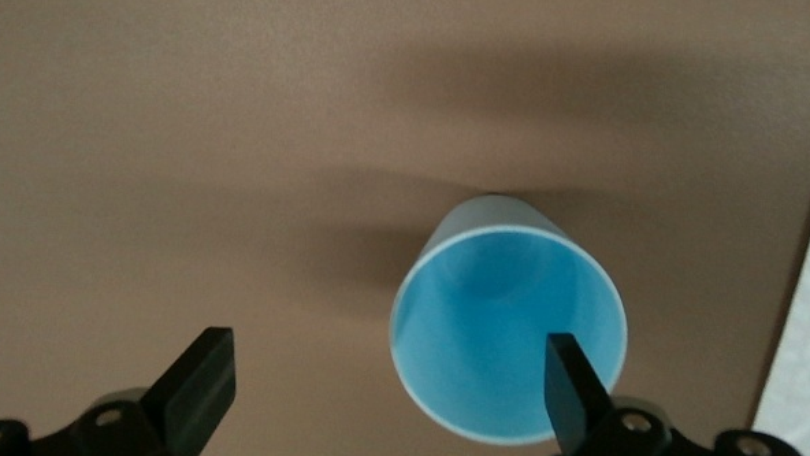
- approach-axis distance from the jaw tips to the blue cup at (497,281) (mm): 92
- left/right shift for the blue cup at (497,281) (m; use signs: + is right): +0.045
